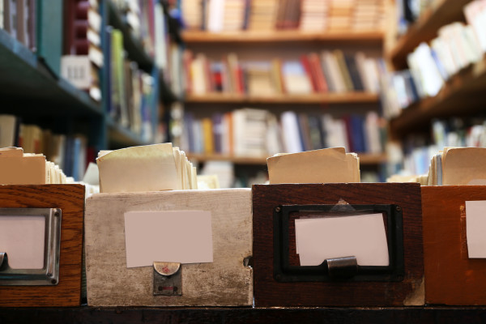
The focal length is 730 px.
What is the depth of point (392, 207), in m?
0.654
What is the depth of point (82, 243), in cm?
65.9
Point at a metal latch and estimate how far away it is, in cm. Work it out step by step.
Pixel: (342, 267)
Endpoints: (327, 267), (357, 266)
Size in pixels = √((357 - 327)² + (267 - 266)²) = 30 px
Physical size ≈ 2.7 cm
Distance from the camera = focal length · physical size / size in pixels = 730 · 2.7 / 30 = 65.7 cm
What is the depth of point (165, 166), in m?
0.665
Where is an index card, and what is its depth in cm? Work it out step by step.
Pixel: (343, 239)
Endpoints: (296, 239), (385, 240)
Size in pixels = √((385 - 296)² + (240 - 239)²) = 89 px
Physical size ≈ 8.1 cm
Distance from the camera = focal length · physical size / size in pixels = 730 · 8.1 / 89 = 66.4 cm
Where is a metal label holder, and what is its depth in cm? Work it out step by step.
Pixel: (346, 262)
Endpoints: (274, 249), (402, 248)
Size in pixels = √((402 - 274)² + (249 - 248)²) = 128 px
Physical size ≈ 11.5 cm
Distance from the camera = focal length · physical size / size in pixels = 730 · 11.5 / 128 = 65.6 cm
